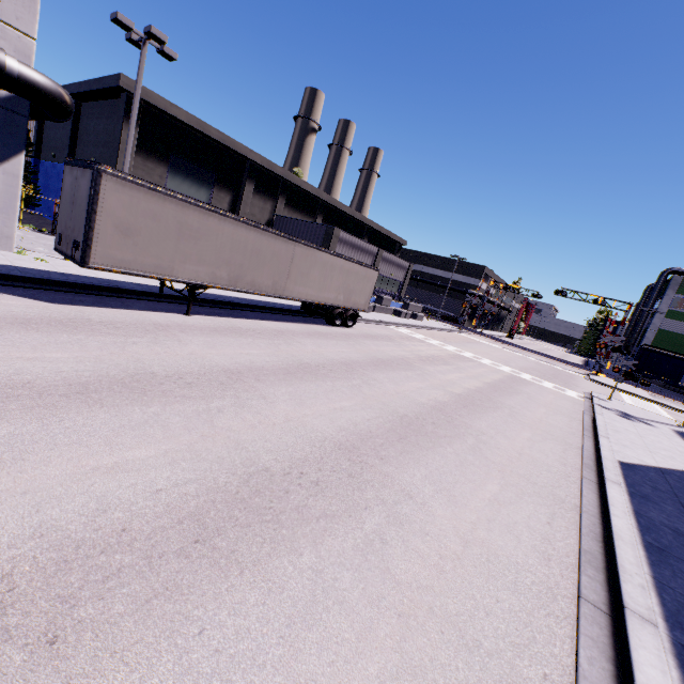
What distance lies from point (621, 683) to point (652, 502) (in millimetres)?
5967

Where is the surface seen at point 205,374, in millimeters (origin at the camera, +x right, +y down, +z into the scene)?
(-3191, 763, 8008)

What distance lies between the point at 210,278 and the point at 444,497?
35.4 ft

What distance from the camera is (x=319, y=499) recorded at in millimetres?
4898

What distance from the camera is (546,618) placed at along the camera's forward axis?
4.04m

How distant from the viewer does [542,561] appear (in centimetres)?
502

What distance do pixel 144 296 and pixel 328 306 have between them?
29.0ft

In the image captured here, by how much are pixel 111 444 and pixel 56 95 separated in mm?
14156

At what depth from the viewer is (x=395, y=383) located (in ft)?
39.9

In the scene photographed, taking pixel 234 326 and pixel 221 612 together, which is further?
pixel 234 326

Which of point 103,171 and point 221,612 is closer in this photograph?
point 221,612

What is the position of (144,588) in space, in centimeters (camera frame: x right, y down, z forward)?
(-176, 220, 305)

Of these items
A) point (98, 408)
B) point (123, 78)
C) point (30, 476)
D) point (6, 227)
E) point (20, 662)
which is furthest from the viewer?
point (123, 78)

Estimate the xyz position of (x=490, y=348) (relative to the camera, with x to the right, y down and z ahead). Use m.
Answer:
(15.72, 0.74, 36.31)

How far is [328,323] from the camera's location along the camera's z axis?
20.0 metres

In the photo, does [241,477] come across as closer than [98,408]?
Yes

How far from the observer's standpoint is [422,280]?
63500 mm

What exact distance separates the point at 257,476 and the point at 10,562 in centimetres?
262

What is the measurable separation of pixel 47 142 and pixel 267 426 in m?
43.4

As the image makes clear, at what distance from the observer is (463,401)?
1245 centimetres

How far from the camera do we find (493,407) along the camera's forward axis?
12820mm

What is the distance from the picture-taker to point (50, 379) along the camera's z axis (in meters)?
5.87

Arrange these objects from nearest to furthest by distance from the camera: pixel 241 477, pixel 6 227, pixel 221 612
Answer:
1. pixel 221 612
2. pixel 241 477
3. pixel 6 227
